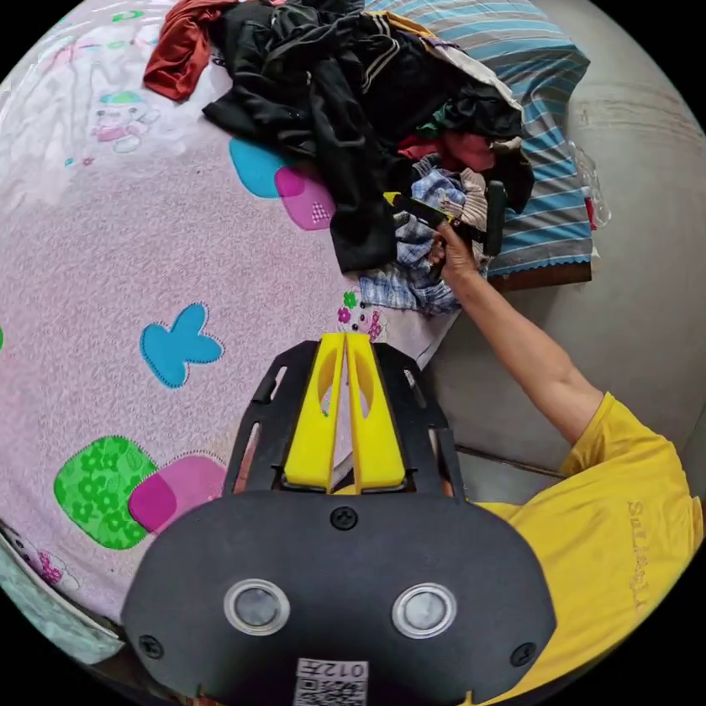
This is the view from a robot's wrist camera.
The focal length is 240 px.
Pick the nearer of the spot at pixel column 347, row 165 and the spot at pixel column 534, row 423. The spot at pixel column 347, row 165
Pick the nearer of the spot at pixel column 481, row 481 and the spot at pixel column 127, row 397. The spot at pixel column 127, row 397
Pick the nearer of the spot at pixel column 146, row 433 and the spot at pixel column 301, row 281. The spot at pixel column 146, row 433
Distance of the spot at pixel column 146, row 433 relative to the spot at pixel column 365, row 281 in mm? About 445 millimetres
